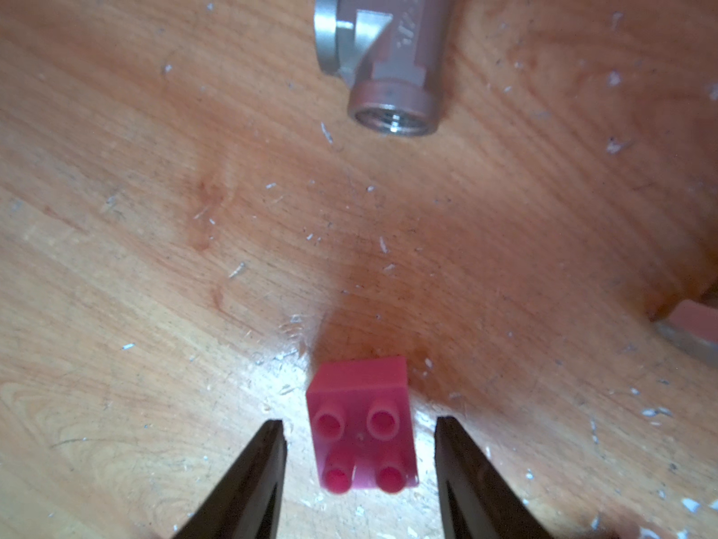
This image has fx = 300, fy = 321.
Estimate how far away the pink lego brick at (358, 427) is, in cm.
8.5
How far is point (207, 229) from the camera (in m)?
0.112
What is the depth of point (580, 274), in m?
0.097
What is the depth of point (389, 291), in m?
0.106
